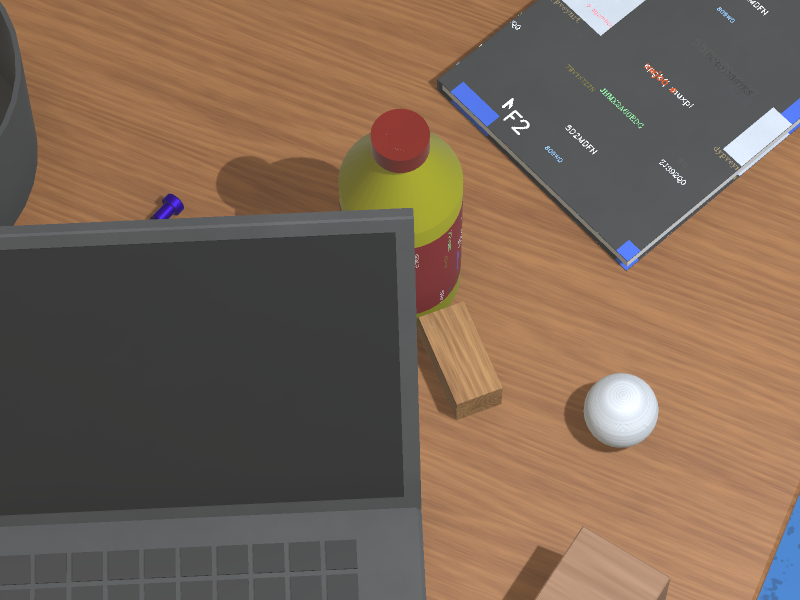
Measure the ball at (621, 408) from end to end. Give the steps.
Real span ~ 3.9 cm
Opposite edges: (621, 373), (621, 447)
Span in the image = 447 - 373 = 74 px
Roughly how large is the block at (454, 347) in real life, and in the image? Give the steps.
Real span ~ 5.9 cm
Opposite edges: (438, 310), (481, 410)
Span in the image = sqrt((481 - 438)**2 + (410 - 310)**2) = 109 px
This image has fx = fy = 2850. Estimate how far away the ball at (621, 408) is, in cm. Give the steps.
Depth = focal length * real span / span in the image = 2850 * 3.9 / 74 = 150.2 cm
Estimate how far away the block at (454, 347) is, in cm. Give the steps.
Depth = focal length * real span / span in the image = 2850 * 5.9 / 109 = 154.3 cm
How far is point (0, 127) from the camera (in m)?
1.513
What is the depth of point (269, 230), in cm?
137.0
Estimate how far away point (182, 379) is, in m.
1.435
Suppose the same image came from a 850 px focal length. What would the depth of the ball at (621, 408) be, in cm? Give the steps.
Depth = focal length * real span / span in the image = 850 * 3.9 / 74 = 44.8 cm
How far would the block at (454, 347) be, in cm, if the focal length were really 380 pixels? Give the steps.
Depth = focal length * real span / span in the image = 380 * 5.9 / 109 = 20.6 cm
